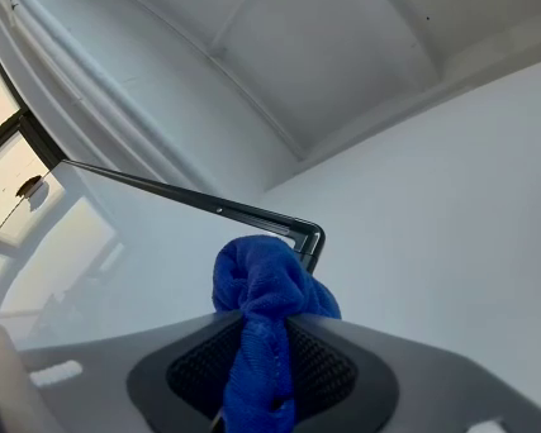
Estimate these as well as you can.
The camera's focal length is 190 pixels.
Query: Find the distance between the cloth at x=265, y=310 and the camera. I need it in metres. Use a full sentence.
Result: The camera sees the cloth at x=265, y=310 at a depth of 0.094 m.
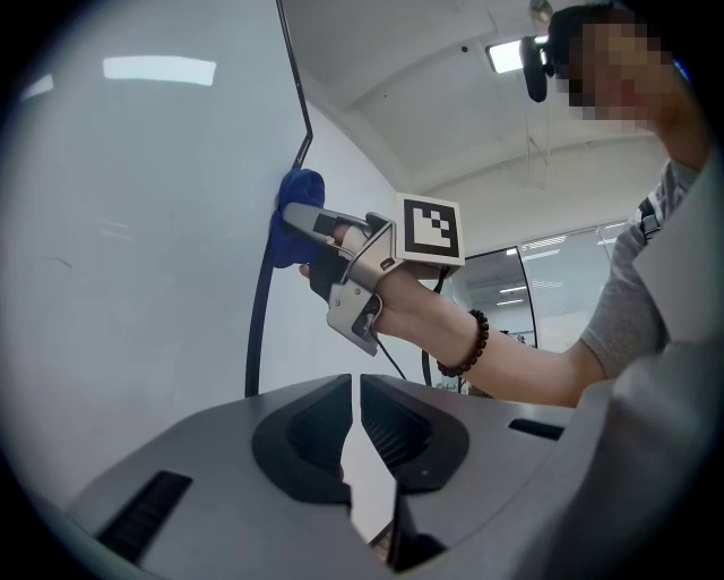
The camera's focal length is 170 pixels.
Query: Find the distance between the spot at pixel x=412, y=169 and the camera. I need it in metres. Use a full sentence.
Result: The camera sees the spot at pixel x=412, y=169 at a depth of 1.894 m.
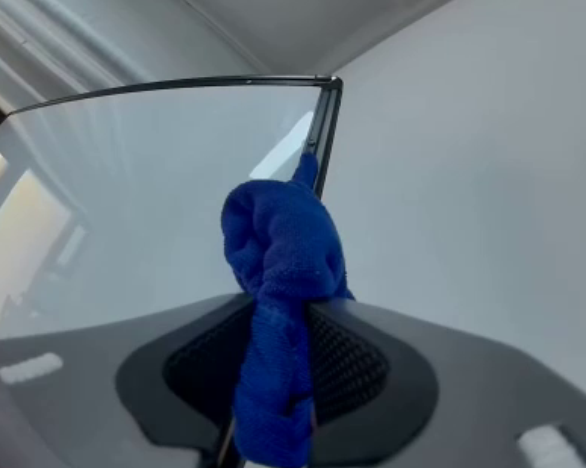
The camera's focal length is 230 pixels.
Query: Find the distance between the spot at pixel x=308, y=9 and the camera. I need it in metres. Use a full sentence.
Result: The camera sees the spot at pixel x=308, y=9 at a depth of 1.075 m.
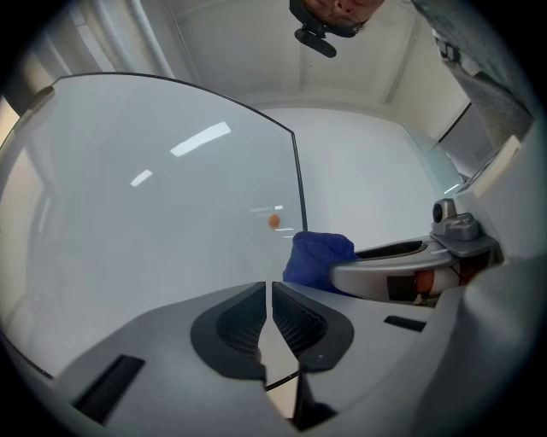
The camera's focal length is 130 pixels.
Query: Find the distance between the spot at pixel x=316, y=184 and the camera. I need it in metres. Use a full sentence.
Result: The camera sees the spot at pixel x=316, y=184 at a depth of 0.738 m.
